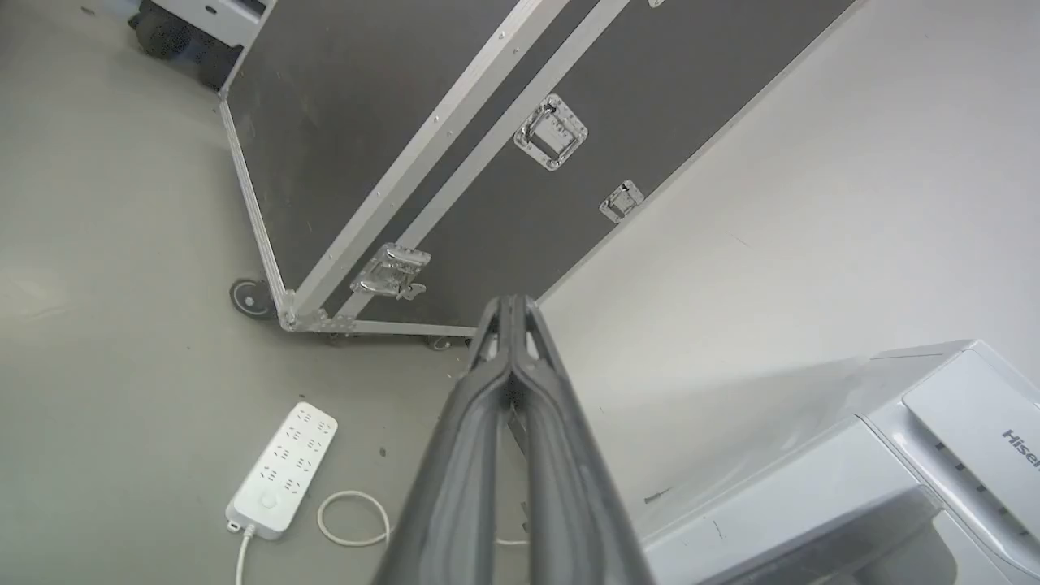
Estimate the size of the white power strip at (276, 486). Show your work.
True size ≈ 25.1 cm
Endpoints: (251, 526), (324, 414)
Apparent size = √((324 − 251)² + (526 − 414)²) = 134 px
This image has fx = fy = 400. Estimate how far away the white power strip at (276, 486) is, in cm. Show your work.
Distance from the camera = focal length × true size / apparent size = 400 × 25.1 / 134 = 74.9 cm
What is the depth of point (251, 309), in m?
0.946
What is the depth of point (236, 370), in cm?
81.8
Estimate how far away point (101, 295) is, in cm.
72.8
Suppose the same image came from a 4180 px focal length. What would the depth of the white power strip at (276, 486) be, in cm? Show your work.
Distance from the camera = focal length × true size / apparent size = 4180 × 25.1 / 134 = 783.0 cm
